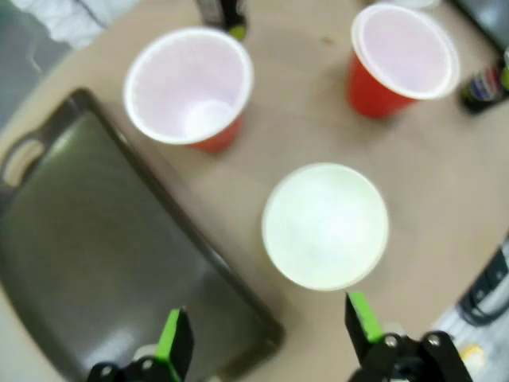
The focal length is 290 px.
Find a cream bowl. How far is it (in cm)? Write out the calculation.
Pixel: (325, 225)
Edge pixels: (325, 163), (325, 290)
Size in the image = 290 − 163 = 127 px
Physical size ≈ 11.3 cm
Distance from the camera = focal length × physical size ÷ size in the image = 290 × 11.3 ÷ 127 = 25.8 cm
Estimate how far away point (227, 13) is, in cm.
24.8
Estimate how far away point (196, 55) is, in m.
0.226
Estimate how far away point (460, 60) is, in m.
0.298
